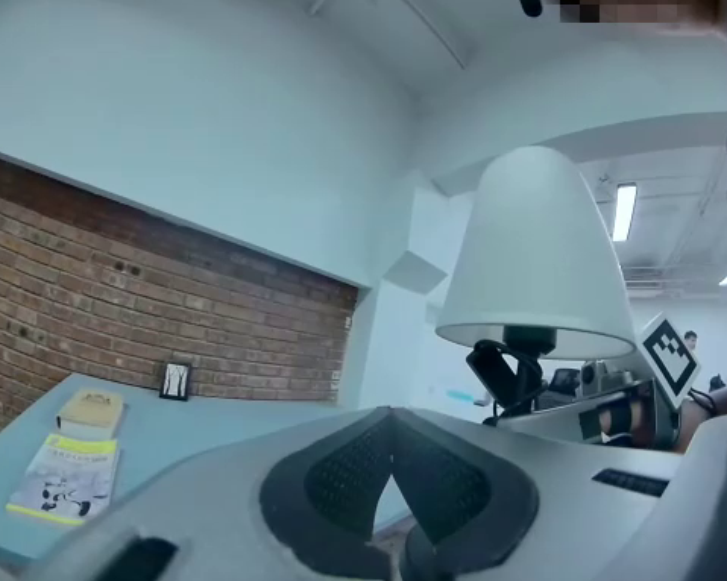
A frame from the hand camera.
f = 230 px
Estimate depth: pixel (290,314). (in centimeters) 113.4
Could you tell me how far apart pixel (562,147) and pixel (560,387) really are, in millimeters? 1496
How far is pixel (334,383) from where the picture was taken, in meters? 1.256
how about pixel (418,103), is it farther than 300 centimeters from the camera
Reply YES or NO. NO
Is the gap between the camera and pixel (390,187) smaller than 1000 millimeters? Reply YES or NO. NO
